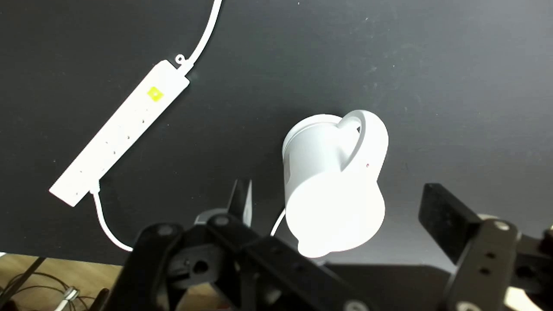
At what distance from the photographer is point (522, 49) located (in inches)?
18.22

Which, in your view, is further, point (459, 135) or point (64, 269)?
point (64, 269)

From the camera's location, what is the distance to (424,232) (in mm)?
640

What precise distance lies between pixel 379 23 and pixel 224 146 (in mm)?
310

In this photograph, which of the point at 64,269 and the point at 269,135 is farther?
the point at 64,269

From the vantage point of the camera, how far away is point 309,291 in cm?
7.4

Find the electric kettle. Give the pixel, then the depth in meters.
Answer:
(317,148), 0.425 meters

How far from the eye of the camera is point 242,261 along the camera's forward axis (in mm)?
95

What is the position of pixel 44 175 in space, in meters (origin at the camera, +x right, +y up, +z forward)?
(-0.435, -0.033, 0.590)

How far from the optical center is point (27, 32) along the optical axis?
468 millimetres

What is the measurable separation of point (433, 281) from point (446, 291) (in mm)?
15

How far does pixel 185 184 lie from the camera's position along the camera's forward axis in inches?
23.34

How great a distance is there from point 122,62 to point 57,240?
0.43 meters

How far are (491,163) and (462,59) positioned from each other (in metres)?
0.20

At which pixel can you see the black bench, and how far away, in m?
(453, 86), 0.492 m

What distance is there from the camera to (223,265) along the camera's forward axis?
11.6 centimetres

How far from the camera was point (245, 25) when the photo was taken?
45.7cm

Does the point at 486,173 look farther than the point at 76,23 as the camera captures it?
Yes

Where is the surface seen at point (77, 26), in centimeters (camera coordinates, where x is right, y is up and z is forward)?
(-29.2, 19.0, 46.3)
